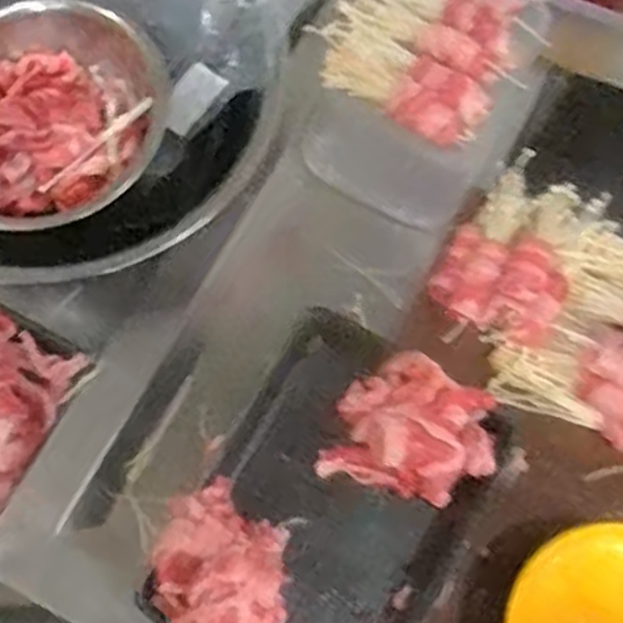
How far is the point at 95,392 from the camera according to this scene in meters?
0.59

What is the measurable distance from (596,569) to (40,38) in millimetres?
577

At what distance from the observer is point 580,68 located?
724 mm

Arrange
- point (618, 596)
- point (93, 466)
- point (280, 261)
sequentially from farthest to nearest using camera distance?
1. point (280, 261)
2. point (93, 466)
3. point (618, 596)

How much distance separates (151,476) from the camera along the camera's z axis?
1.924 ft

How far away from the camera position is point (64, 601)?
1.784 feet

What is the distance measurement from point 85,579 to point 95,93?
0.37 metres

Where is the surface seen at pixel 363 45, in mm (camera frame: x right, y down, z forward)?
(38, -197, 614)

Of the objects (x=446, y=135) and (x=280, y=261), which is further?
(x=280, y=261)

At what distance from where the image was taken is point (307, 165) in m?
0.68

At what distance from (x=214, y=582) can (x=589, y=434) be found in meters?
0.30

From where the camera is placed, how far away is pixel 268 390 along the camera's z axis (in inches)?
20.96

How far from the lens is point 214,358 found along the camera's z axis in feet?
2.04

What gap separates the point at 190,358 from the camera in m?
0.61

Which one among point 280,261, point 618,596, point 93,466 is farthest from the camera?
point 280,261

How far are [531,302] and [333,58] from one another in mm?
226

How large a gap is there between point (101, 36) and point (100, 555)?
420 mm

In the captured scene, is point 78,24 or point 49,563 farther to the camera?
point 78,24

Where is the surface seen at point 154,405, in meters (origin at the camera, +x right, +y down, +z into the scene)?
(-0.116, 0.070, 0.594)

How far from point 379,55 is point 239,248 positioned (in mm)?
179

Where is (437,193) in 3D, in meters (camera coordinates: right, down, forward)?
(0.103, -0.097, 0.684)

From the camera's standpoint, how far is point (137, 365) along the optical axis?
0.60m
